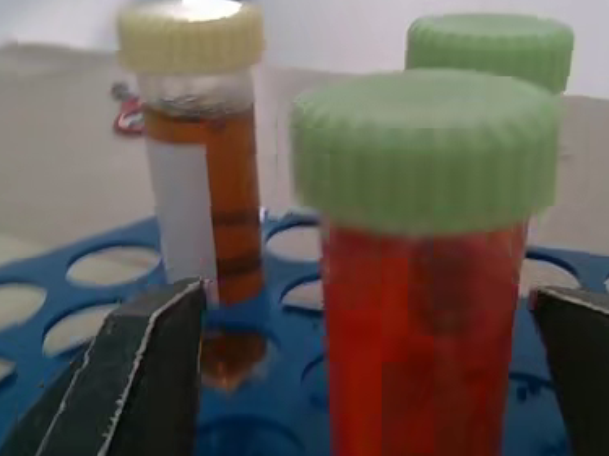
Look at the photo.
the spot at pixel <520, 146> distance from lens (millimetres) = 75
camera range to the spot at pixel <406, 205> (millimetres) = 75
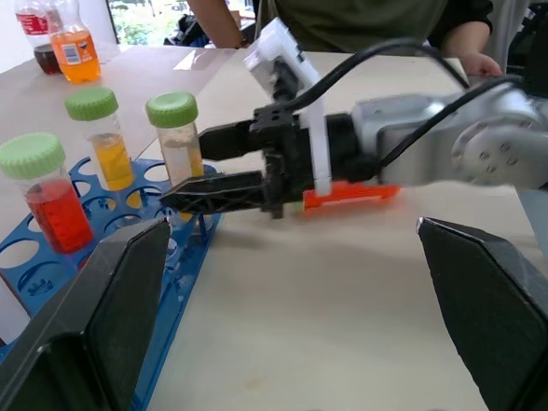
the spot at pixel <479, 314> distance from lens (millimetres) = 77
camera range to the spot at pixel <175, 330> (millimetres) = 250
